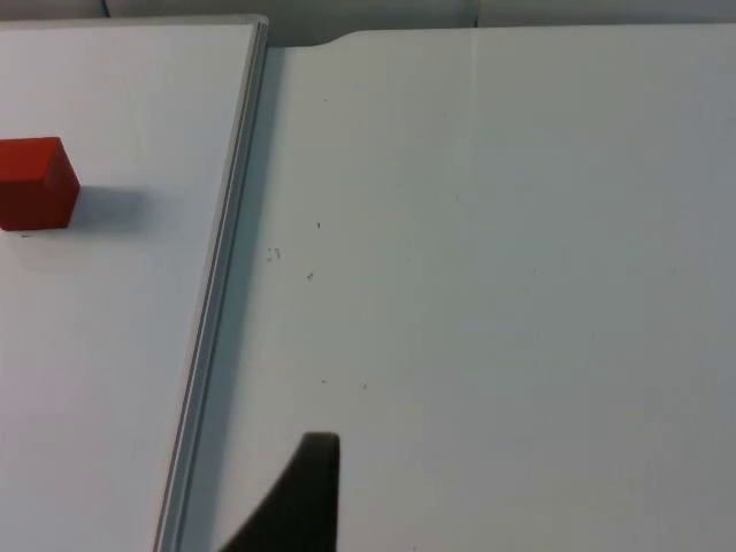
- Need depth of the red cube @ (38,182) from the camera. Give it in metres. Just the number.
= 0.506
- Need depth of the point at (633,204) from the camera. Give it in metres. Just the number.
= 0.544
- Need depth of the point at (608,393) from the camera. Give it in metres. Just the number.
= 0.438
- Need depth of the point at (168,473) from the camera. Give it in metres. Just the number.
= 0.412
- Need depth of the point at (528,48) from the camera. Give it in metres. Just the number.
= 0.689
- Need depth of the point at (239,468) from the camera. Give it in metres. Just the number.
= 0.416
